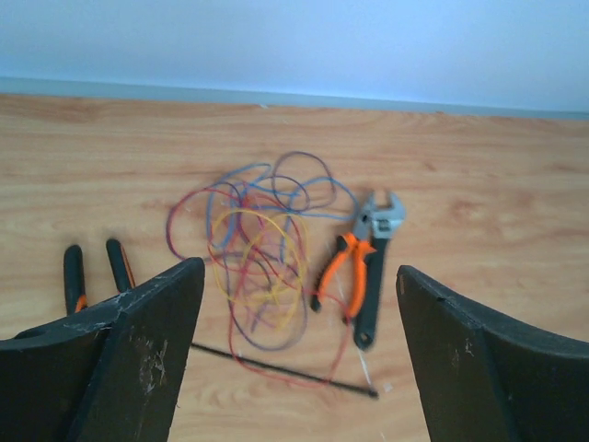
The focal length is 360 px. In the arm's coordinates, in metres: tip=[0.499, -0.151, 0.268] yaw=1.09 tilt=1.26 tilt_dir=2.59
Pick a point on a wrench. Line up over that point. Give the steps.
Wrench: pixel (379, 221)
Going straight down, the gripper lands at: (244, 326)
Gap right in the picture ≈ 0.152 m
Gap up in the picture ≈ 0.131 m
Picture right, in the arm's axes = (cos(yaw), sin(yaw)) = (cos(1.09), sin(1.09)) = (0.462, 0.887)
Picture up, in the arm's axes = (-sin(yaw), cos(yaw)) = (-0.887, 0.462)
Move = gap right × picture right + gap up × picture up = 0.152 × (0.462, 0.887) + 0.131 × (-0.887, 0.462) = (-0.046, 0.195) m
New position = tip + move = (0.499, -0.151) + (-0.046, 0.195) = (0.453, 0.044) m
Length of the move = √((-0.046)² + 0.195²) = 0.200 m
Lined up already (within 0.02 m)? 0.200 ≥ 0.02, so no
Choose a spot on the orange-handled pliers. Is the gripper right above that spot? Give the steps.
Orange-handled pliers: pixel (360, 282)
Going straight down, the gripper lands at: (244, 326)
Gap right in the picture ≈ 0.123 m
Gap up in the picture ≈ 0.053 m
Picture right, in the arm's axes = (cos(yaw), sin(yaw)) = (cos(1.09), sin(1.09)) = (0.462, 0.887)
Picture up, in the arm's axes = (-sin(yaw), cos(yaw)) = (-0.887, 0.462)
Move = gap right × picture right + gap up × picture up = 0.123 × (0.462, 0.887) + 0.053 × (-0.887, 0.462) = (0.010, 0.134) m
New position = tip + move = (0.499, -0.151) + (0.010, 0.134) = (0.509, -0.017) m
Length of the move = √(0.010² + 0.134²) = 0.134 m
Lined up (within 0.02 m)? 0.134 ≥ 0.02, so no
